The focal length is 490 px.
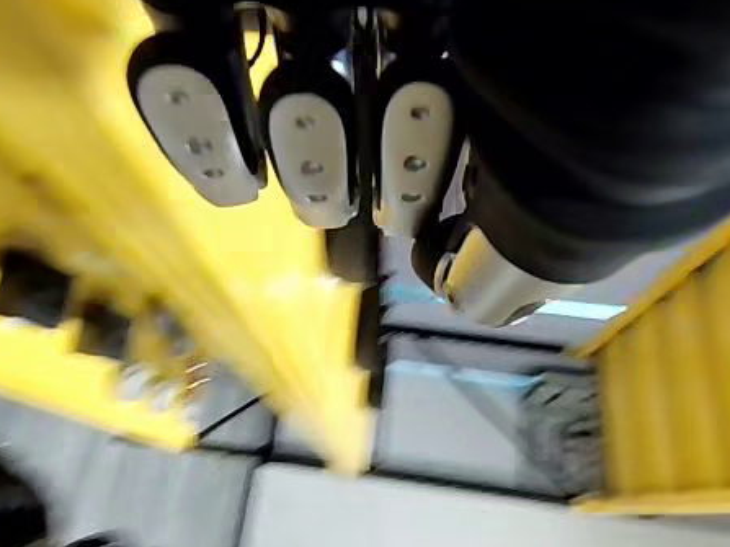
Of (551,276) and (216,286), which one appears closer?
(551,276)

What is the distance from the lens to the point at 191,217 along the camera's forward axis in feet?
0.780

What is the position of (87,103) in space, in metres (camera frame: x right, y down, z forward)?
(-0.099, -0.061, 0.185)

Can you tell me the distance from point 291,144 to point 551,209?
0.052m

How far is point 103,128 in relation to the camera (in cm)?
19.1

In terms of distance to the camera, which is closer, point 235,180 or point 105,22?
point 235,180

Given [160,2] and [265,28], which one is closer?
[160,2]

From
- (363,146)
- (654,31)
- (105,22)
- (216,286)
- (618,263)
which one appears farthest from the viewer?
(216,286)

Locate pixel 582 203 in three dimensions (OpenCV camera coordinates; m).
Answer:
(0.030, -0.010, 0.065)

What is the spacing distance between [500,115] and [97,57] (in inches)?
6.15

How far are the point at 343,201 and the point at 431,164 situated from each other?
24 mm

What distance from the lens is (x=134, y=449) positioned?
1.262 meters

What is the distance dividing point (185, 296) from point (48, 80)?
13.8 cm

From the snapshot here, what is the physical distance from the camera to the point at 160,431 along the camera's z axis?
1.050 m

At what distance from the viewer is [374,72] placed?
9.5 cm

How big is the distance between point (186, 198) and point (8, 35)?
0.082 m

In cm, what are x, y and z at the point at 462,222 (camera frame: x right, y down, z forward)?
(1.9, -1.0, 9.2)

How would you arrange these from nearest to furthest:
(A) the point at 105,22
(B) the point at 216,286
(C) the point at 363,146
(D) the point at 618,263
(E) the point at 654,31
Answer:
1. (E) the point at 654,31
2. (D) the point at 618,263
3. (C) the point at 363,146
4. (A) the point at 105,22
5. (B) the point at 216,286

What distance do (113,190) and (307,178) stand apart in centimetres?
15.3

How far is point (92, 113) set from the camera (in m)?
0.187

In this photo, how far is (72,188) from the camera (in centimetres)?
23.1

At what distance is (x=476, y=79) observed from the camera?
0.068 meters

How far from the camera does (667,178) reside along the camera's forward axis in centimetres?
6.0
